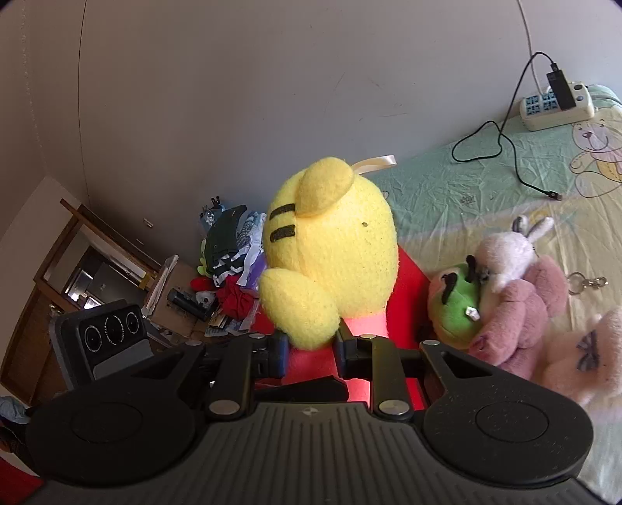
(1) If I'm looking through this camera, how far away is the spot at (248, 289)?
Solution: 34 inches.
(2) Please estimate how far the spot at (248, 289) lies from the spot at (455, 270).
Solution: 26 inches.
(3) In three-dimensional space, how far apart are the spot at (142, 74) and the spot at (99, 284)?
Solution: 152 inches.
